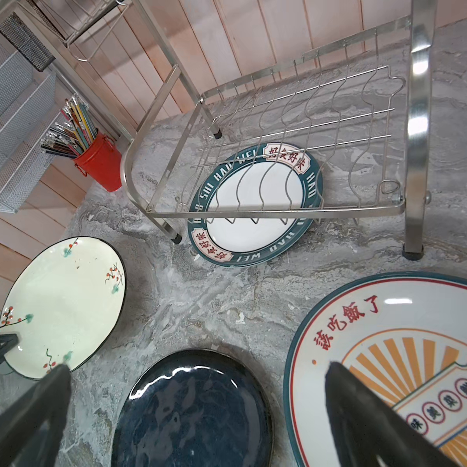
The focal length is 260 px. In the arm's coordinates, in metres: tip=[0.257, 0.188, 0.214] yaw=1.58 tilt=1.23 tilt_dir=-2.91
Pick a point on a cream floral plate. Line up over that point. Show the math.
Cream floral plate: pixel (65, 299)
Where the gripper would land: (315, 423)
Gap right in the image ≈ -0.315 m
Gap up in the image ≈ 0.165 m
Image right, in the arm's axes = (cos(yaw), sin(yaw)) = (cos(1.58), sin(1.58)) = (-0.009, 1.000)
Image up, in the arm's axes = (-sin(yaw), cos(yaw)) = (-1.000, -0.009)
Move = gap right × image right + gap up × image up = -0.315 × (-0.009, 1.000) + 0.165 × (-1.000, -0.009) = (-0.162, -0.316) m
Goal = tip + move = (0.257, 0.188) + (-0.162, -0.316) = (0.095, -0.128) m
Length of the move = √((-0.162)² + (-0.316)²) = 0.355 m
Lined up already (within 0.02 m)? 0.355 ≥ 0.02, so no
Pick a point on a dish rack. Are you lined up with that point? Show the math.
Dish rack: pixel (351, 111)
Where the gripper would land: (315, 423)
Gap right in the image ≈ 0.151 m
Gap up in the image ≈ 0.344 m
Image right, in the arm's axes = (cos(yaw), sin(yaw)) = (cos(1.58), sin(1.58)) = (-0.009, 1.000)
Image up, in the arm's axes = (-sin(yaw), cos(yaw)) = (-1.000, -0.009)
Move = gap right × image right + gap up × image up = 0.151 × (-0.009, 1.000) + 0.344 × (-1.000, -0.009) = (-0.345, 0.148) m
Goal = tip + move = (0.257, 0.188) + (-0.345, 0.148) = (-0.088, 0.336) m
Length of the move = √((-0.345)² + 0.148²) = 0.375 m
Lined up (within 0.02 m)? 0.375 ≥ 0.02, so no
